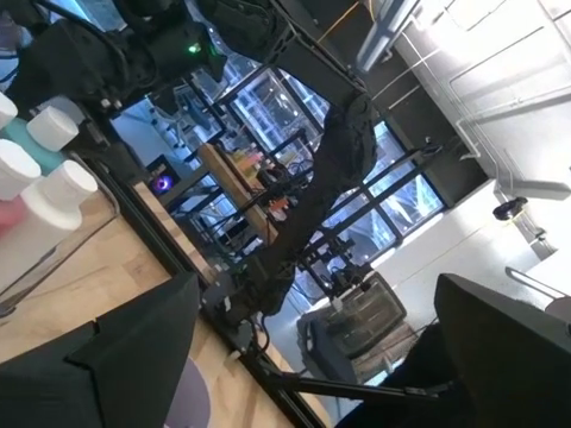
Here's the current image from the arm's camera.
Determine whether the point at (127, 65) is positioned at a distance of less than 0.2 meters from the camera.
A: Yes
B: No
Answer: B
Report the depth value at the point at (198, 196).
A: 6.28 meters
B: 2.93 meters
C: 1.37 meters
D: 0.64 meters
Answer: B
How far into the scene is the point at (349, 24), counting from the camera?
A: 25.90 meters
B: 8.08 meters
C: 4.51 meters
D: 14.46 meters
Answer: C
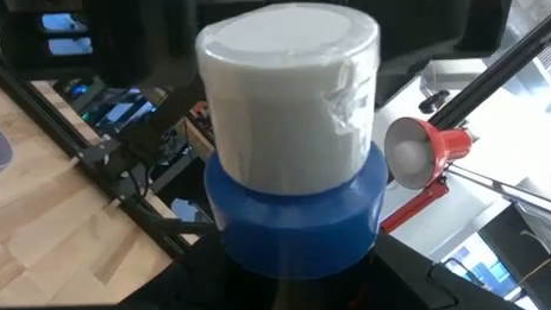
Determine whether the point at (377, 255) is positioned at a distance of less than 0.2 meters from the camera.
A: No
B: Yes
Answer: B
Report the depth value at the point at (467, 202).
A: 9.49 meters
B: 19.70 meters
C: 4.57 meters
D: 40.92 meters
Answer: C
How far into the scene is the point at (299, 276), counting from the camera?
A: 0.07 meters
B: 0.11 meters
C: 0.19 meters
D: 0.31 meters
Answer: A
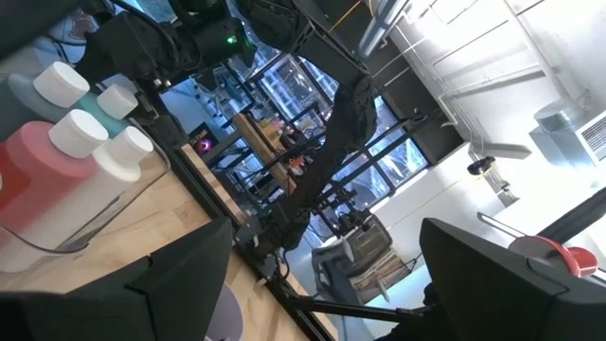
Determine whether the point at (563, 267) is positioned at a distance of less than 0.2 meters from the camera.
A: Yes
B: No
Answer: B
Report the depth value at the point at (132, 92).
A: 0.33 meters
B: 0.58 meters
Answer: A
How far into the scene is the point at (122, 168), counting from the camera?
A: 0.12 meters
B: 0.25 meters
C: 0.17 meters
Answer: B
